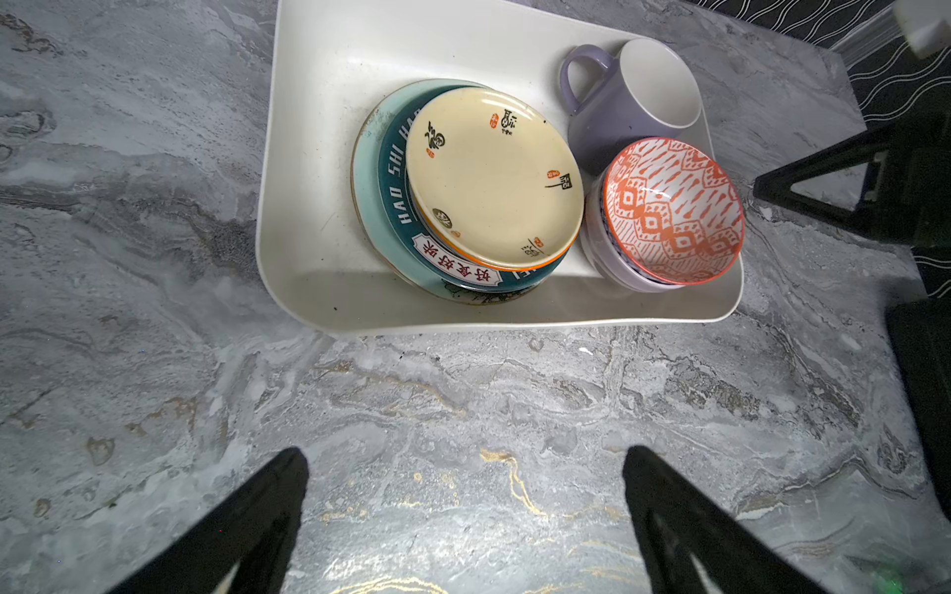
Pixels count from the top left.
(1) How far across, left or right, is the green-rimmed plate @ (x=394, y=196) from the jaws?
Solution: The sideways correction needed to align the end effector with the green-rimmed plate @ (x=394, y=196) is 54 millimeters to the left.
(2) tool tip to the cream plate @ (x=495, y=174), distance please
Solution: Straight-line range from the fingertips to the cream plate @ (x=495, y=174): 233 millimeters.
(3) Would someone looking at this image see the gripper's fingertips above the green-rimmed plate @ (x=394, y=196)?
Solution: No.
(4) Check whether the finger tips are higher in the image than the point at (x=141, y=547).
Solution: Yes.
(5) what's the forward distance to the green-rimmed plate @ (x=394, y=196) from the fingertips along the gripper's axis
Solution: Along the gripper's pointing direction, the green-rimmed plate @ (x=394, y=196) lies ahead of the fingertips by 194 millimeters.
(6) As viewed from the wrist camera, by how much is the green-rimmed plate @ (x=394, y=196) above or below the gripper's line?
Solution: In the gripper's frame, the green-rimmed plate @ (x=394, y=196) sits relative to its pointing line, up or down, at 27 millimeters up.
